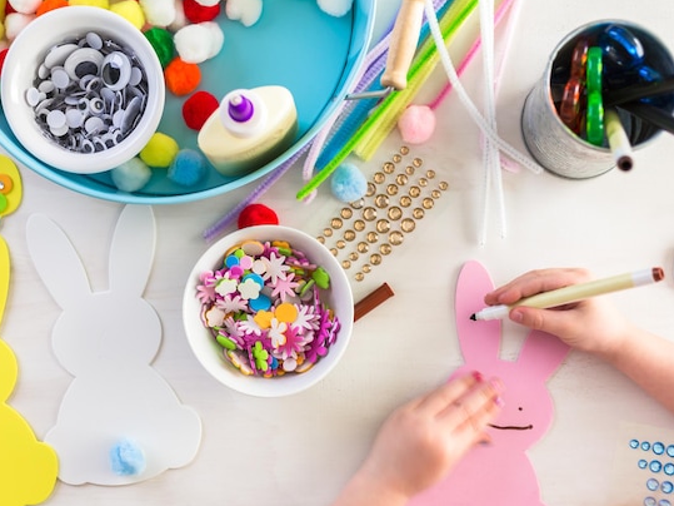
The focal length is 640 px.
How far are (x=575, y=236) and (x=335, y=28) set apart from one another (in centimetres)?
28

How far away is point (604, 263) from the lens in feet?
1.87

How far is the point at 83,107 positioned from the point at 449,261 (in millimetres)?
329

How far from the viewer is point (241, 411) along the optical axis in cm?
56

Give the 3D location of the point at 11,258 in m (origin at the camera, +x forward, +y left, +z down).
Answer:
(0.56, 0.29, 0.00)

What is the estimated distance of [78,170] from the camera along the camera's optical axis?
18.9 inches

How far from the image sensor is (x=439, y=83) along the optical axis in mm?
574

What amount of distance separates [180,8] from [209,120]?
0.12m

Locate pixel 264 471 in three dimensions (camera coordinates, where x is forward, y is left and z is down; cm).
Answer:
(56, 6, 19)

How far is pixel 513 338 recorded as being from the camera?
56 cm

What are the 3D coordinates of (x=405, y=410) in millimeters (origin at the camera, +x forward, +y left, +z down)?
(543, -58, 132)

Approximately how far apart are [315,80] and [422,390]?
284mm

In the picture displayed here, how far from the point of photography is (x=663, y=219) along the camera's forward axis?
0.57 m

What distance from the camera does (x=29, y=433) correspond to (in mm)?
552

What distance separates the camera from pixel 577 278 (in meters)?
0.52

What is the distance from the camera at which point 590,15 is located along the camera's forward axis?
1.90ft

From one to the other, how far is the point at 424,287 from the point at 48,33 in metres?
0.36

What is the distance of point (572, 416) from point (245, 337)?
291 mm
